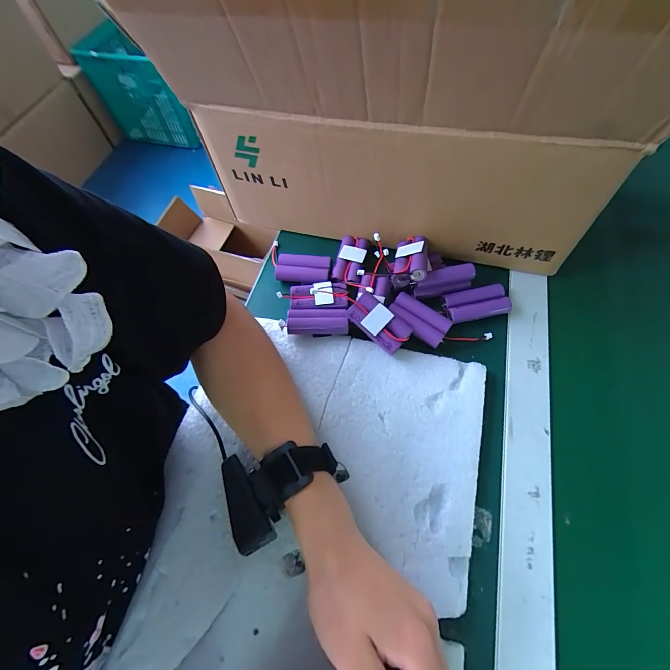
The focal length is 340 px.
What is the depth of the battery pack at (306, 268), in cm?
41.5
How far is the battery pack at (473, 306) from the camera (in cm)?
37.7
